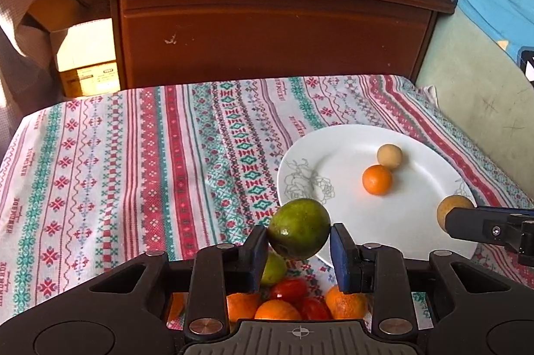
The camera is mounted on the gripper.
Query: I need the width of the green citrus fruit at (299, 229).
Result: 3.2 cm
Query: Let me know the depth of the striped patterned tablecloth at (128, 159).
Result: 29.3 cm
Query: What's the distance to the green citrus fruit at (299, 229) from the camera position?
Result: 14.4 cm
